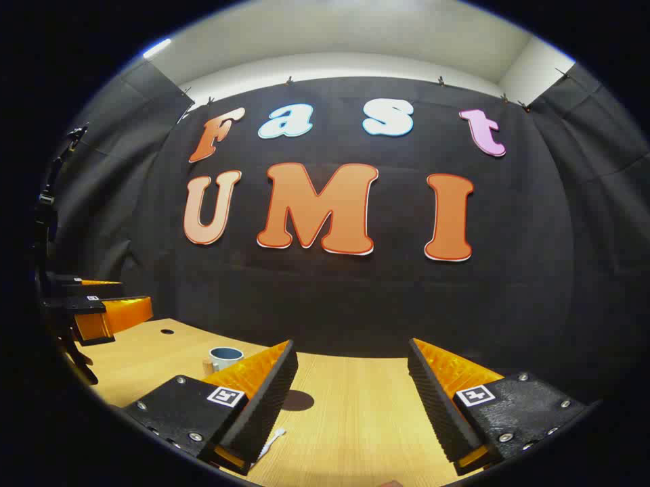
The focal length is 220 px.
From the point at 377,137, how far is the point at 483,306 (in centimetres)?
66.0

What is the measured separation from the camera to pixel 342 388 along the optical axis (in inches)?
15.37

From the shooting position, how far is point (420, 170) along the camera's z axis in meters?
0.547

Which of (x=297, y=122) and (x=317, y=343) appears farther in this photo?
(x=297, y=122)

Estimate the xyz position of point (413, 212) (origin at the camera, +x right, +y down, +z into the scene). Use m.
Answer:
(0.233, -0.095, 0.535)

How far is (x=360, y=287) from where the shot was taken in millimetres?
546

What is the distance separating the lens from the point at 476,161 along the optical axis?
1.679ft

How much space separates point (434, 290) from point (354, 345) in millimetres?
282

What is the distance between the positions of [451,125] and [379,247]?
561 mm

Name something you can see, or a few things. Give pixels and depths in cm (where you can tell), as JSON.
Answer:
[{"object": "coaster", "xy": [297, 401], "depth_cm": 32.8}, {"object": "toothbrush", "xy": [265, 448]}]

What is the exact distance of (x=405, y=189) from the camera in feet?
1.799

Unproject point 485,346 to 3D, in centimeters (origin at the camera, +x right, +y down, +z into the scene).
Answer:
(47.2, 35.6, 44.6)

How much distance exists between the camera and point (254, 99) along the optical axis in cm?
76.0

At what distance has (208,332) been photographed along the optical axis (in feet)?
2.124

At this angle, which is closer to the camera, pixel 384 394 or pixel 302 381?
pixel 384 394

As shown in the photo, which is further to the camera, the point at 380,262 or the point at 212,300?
the point at 212,300

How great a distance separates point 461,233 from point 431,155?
0.928ft

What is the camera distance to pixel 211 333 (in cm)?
64.3
